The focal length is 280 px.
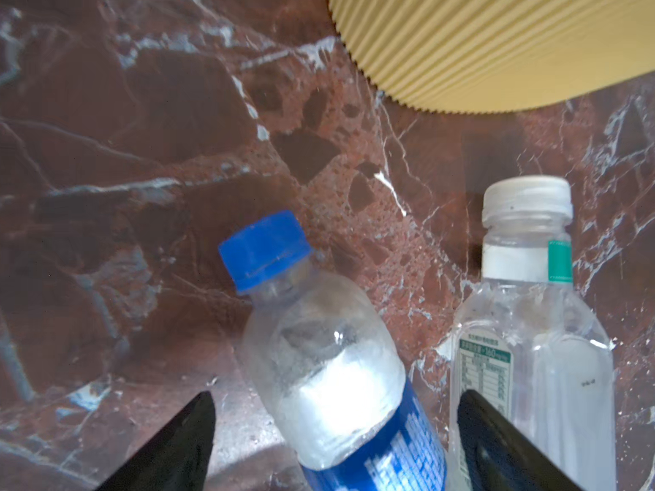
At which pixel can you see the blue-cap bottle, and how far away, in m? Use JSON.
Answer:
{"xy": [319, 328], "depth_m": 0.095}

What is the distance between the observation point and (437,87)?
0.412ft

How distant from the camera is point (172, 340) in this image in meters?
0.121

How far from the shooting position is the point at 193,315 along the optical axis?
123 mm

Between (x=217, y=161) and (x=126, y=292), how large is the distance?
6.1 centimetres

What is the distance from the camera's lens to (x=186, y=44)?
119 mm

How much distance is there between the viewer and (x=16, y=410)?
0.349 feet

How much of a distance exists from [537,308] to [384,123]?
11.1cm

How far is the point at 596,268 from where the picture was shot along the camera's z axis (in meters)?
0.206

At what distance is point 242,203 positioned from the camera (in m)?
0.128

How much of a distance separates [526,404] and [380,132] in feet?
0.439

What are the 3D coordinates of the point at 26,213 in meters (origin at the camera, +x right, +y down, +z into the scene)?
(-0.107, -0.011, 0.106)

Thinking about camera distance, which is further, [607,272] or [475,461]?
[607,272]

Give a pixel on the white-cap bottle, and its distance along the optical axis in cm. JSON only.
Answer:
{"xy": [530, 345], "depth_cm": 11.9}

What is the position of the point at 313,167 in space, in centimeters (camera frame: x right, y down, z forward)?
(-0.6, -3.5, 13.7)

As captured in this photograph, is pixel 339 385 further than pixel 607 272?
No

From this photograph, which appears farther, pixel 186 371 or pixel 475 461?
pixel 186 371

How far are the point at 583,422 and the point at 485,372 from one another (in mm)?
39

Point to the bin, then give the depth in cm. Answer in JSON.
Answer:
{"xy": [504, 51], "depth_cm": 9.6}

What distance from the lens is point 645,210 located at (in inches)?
8.79
